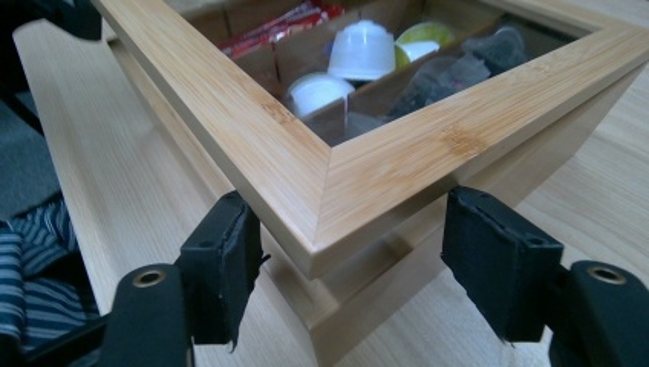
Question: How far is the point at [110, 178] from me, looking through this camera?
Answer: roughly 23.8cm

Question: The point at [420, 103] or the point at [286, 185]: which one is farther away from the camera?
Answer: the point at [420, 103]

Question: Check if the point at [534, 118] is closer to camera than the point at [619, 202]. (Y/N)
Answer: Y

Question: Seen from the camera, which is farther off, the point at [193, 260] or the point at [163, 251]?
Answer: the point at [163, 251]

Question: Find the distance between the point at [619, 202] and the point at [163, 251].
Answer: roughly 28.6cm

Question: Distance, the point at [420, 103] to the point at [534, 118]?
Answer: roughly 8.6cm

